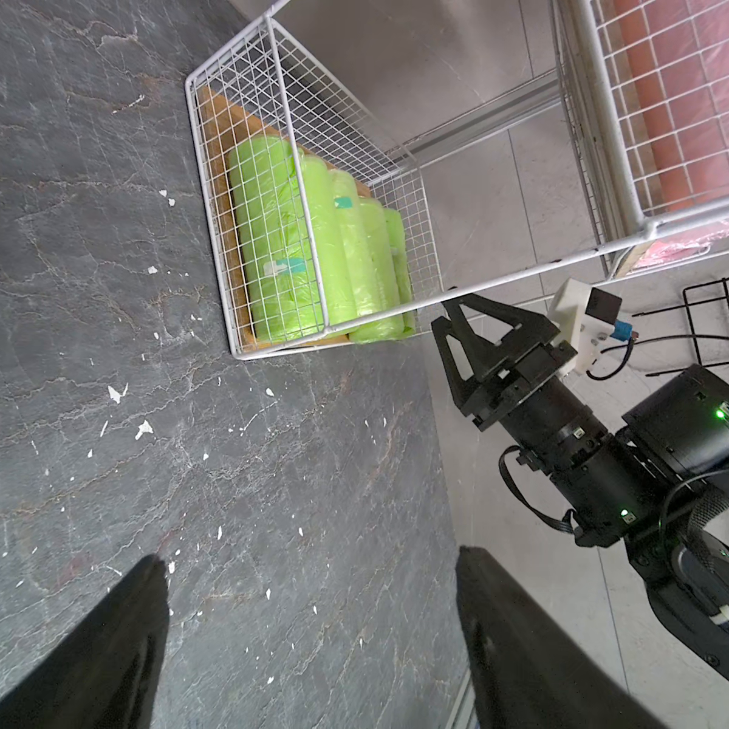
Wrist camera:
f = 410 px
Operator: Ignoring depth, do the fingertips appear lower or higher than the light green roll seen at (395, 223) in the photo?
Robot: lower
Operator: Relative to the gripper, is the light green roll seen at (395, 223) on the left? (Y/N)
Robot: N
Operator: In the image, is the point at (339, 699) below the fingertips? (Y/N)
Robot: Y
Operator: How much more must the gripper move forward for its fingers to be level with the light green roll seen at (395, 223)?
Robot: 16 inches
